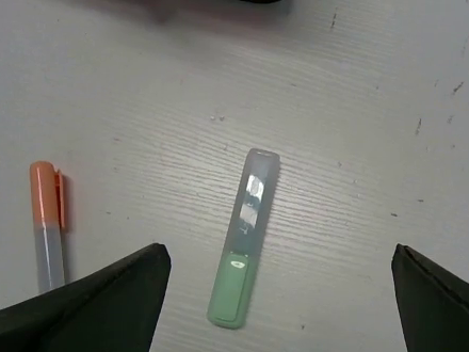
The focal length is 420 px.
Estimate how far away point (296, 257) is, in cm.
28.3
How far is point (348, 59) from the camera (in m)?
0.31
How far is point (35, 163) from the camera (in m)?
0.27
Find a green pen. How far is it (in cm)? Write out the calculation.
Pixel: (229, 301)
Edge pixels: (223, 327), (264, 151)
Apparent size = √((264 − 223)² + (327 − 151)²) = 181 px
Physical size ≈ 12.0 cm
Depth = focal length × physical size ÷ apparent size = 420 × 12.0 ÷ 181 = 27.8 cm
